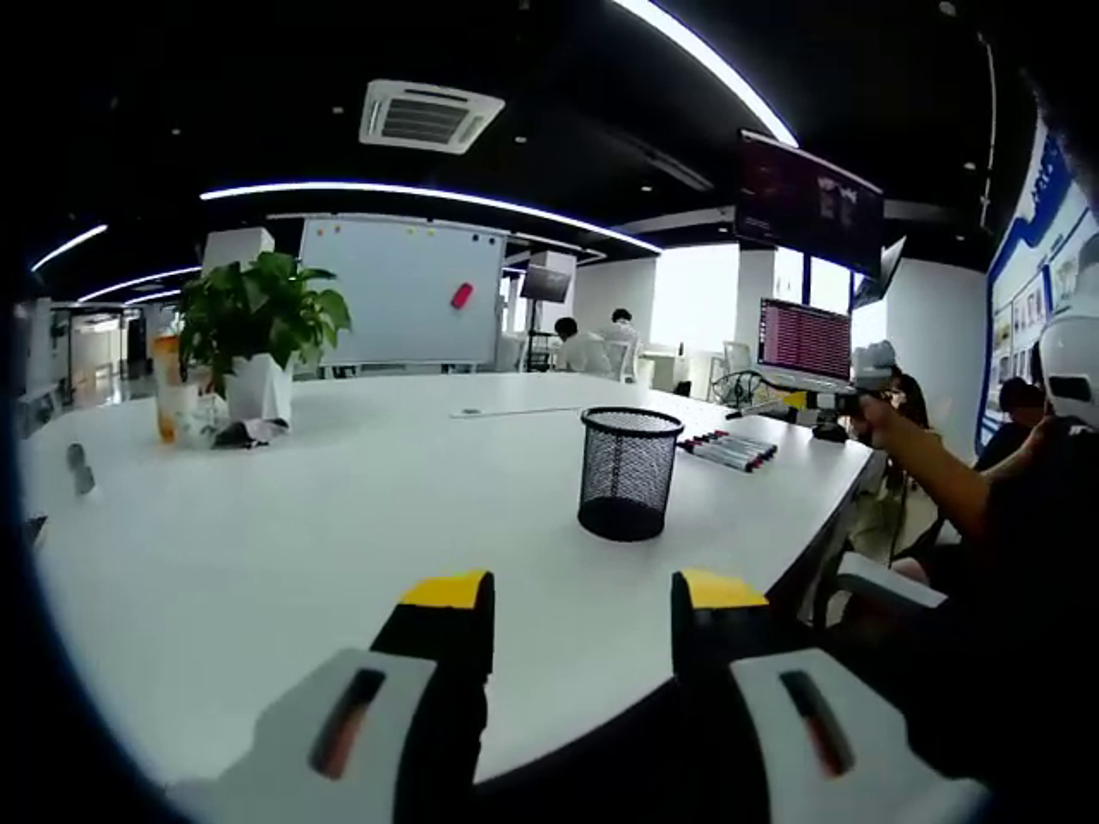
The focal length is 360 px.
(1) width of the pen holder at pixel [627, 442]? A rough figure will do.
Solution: 0.07 meters
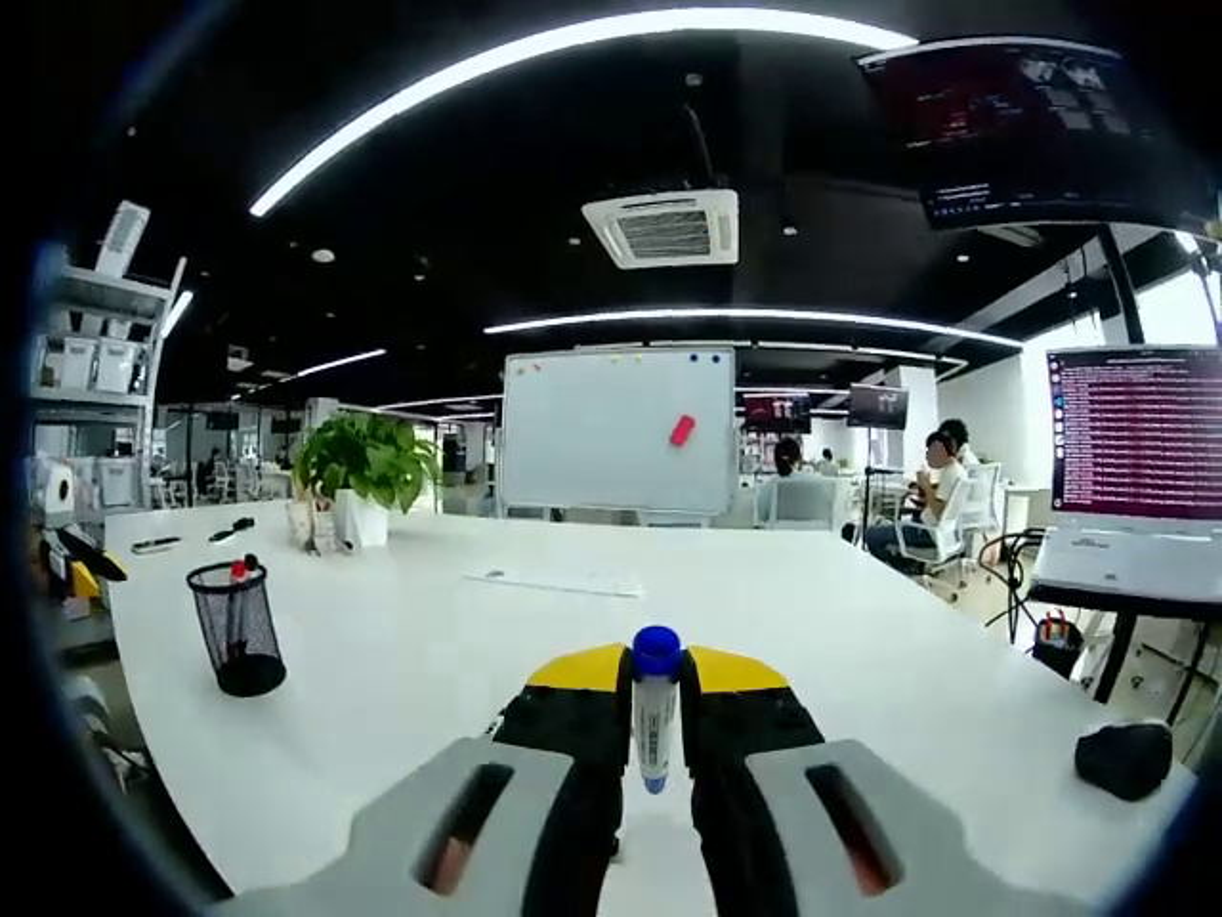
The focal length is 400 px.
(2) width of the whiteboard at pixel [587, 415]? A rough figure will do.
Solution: 0.59 meters
